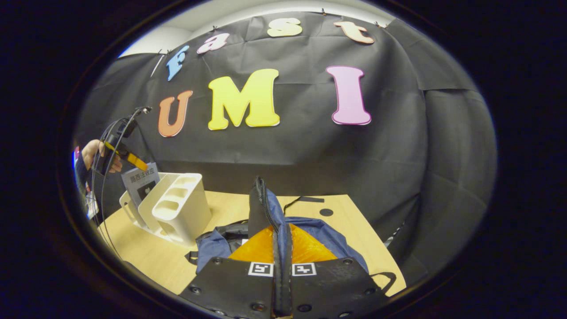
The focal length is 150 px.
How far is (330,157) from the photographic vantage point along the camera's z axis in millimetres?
578

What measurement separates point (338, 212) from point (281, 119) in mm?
490

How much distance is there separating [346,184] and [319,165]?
0.177 meters

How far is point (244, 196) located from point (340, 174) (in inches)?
18.70

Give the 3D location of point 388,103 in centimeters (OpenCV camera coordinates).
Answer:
(46.3, -33.9, 42.5)

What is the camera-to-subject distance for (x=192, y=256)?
0.986ft

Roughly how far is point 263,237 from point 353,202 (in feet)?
2.193

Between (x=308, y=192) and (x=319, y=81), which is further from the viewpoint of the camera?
(x=308, y=192)

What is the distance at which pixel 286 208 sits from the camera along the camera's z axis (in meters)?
0.603

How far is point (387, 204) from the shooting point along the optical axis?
578 mm

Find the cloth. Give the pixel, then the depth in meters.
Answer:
(309, 155), 0.584 meters

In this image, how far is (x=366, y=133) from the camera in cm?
49.9

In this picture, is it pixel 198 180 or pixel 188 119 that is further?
pixel 188 119

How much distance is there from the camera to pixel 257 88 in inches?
21.00

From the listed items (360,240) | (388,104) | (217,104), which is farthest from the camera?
(217,104)

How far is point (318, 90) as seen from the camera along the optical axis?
1.581 feet

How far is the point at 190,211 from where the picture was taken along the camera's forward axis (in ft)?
1.181

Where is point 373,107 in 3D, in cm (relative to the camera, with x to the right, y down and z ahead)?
(37.8, -30.5, 45.0)
